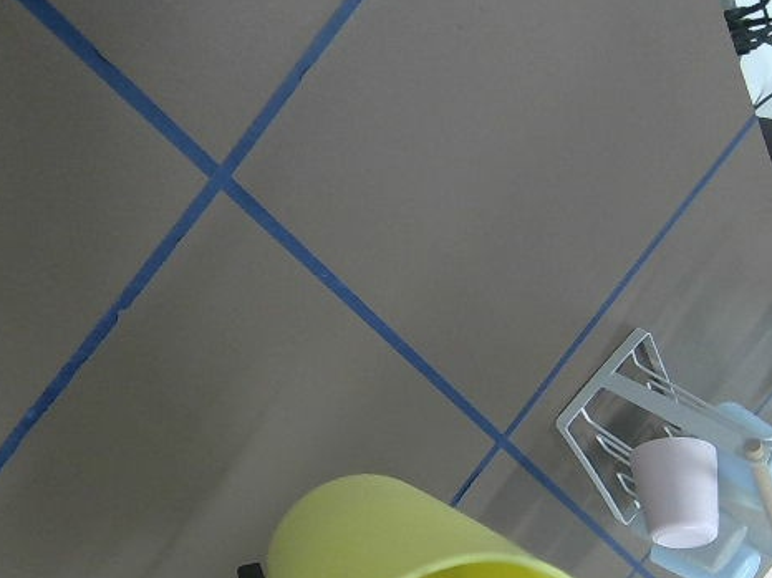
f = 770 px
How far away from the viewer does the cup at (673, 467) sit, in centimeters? Maybe 68.7 cm.
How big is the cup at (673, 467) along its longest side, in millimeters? Probably 97 mm.
